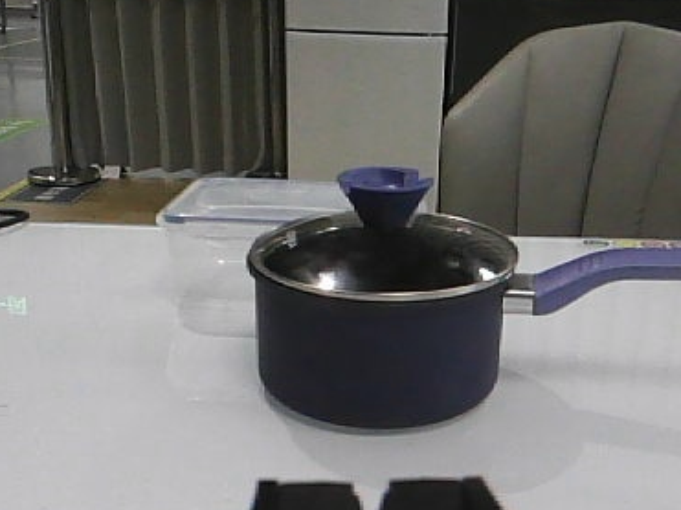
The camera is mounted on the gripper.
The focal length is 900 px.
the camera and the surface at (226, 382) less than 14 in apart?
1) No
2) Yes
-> 1
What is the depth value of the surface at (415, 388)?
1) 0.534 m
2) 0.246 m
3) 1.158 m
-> 1
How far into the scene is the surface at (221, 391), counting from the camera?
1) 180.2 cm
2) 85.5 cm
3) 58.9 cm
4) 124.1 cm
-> 3
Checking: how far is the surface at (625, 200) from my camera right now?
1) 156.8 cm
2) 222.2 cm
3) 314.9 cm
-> 1
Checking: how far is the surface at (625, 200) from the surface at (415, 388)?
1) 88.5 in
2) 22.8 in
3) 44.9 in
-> 3
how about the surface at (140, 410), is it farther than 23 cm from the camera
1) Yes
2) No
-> 1
